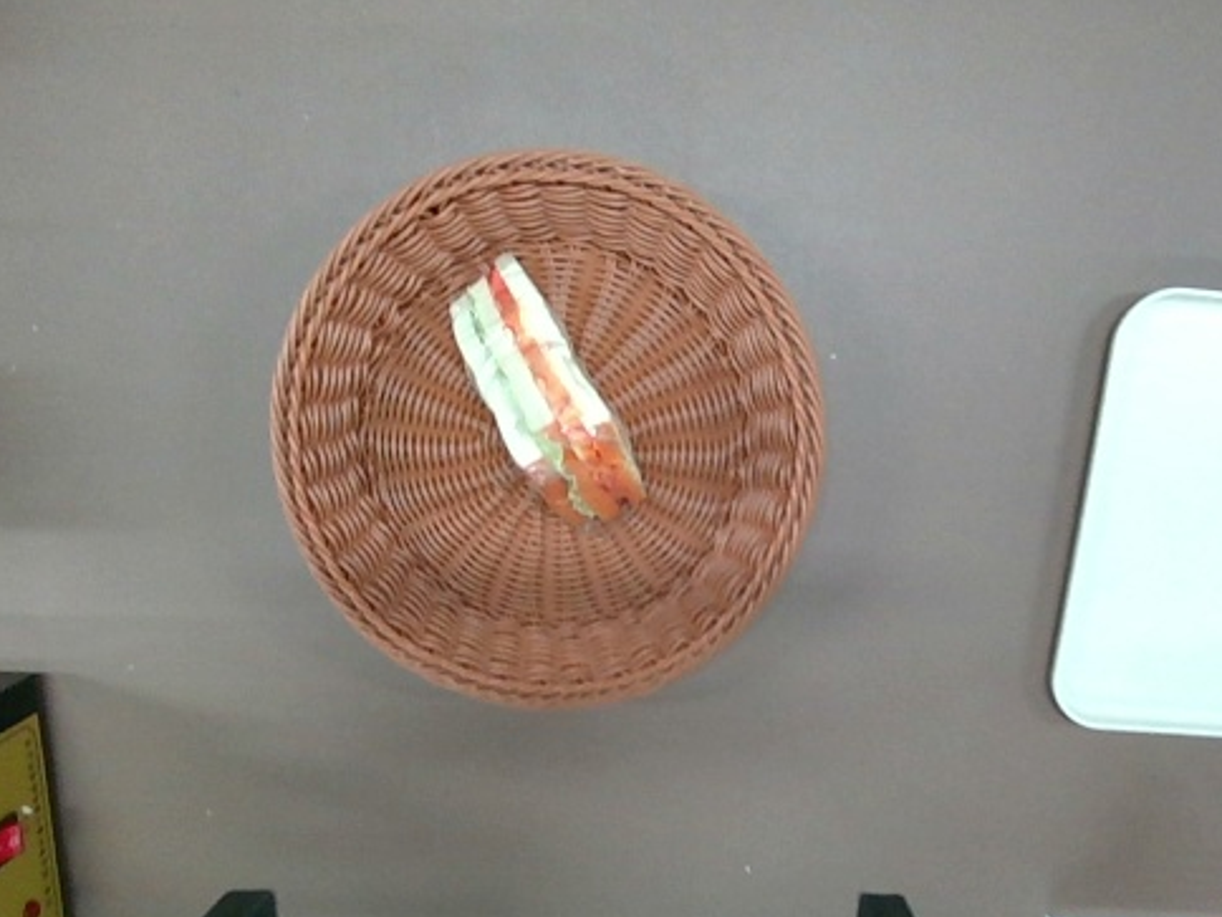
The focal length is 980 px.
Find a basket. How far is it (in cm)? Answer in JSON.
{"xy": [379, 541], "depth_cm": 55.8}
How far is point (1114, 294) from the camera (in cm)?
55.8
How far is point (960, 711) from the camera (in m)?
0.615
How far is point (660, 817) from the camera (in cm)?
62.8
